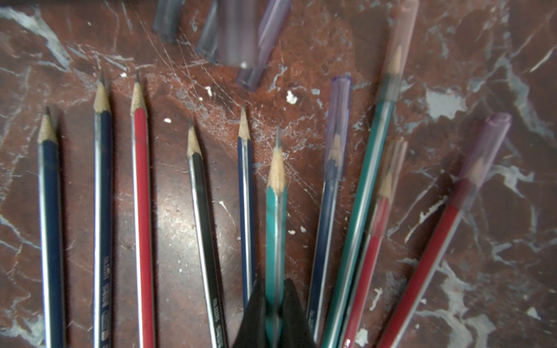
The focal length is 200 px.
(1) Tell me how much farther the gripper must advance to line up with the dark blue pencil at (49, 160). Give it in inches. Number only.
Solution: 1.1
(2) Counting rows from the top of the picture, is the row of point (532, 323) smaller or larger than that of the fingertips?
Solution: larger
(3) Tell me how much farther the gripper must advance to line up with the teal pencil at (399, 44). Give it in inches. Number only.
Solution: 2.1
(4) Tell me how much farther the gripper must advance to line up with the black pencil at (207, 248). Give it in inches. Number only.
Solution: 0.5
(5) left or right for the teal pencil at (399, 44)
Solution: right
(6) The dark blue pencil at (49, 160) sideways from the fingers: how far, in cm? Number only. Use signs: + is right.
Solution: -11.3
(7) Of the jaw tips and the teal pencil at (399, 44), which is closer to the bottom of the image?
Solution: the jaw tips
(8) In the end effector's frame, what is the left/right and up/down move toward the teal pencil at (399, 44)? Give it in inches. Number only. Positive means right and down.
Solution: [2.4, -3.9]
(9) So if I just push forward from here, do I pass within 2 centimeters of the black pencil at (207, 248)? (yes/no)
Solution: no
